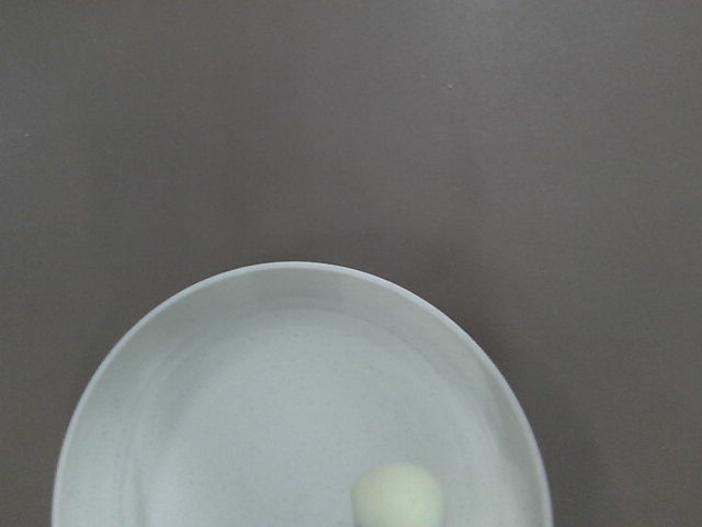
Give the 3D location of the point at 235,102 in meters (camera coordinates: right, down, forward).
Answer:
(-0.061, -0.083, 0.264)

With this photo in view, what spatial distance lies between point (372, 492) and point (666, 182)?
19.4cm

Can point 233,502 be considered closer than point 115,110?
Yes

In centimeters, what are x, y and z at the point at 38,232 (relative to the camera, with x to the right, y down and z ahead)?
(-16.3, -1.5, 26.3)

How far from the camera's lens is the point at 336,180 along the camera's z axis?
0.822 ft

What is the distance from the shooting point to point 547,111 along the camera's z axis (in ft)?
0.804

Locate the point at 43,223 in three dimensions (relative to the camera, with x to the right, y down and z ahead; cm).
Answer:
(-16.1, -2.0, 26.4)

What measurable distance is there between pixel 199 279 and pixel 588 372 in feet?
0.610

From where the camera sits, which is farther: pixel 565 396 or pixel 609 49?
pixel 609 49

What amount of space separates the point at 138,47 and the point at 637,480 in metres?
0.322

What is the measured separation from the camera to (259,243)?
0.818ft

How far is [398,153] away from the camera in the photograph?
24.9 cm

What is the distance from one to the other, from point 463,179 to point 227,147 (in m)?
0.120

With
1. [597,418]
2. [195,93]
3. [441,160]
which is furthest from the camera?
[195,93]

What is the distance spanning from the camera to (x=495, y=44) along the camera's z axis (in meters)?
0.254

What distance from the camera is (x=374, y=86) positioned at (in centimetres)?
25.7

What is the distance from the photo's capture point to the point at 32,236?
26.3 cm

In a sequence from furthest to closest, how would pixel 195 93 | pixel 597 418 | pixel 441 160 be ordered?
1. pixel 195 93
2. pixel 441 160
3. pixel 597 418

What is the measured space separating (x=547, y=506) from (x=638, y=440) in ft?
0.179

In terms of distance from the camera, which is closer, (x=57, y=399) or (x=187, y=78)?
(x=57, y=399)

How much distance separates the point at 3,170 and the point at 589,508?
1.088 feet

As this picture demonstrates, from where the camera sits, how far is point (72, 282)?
257mm

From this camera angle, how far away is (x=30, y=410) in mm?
248
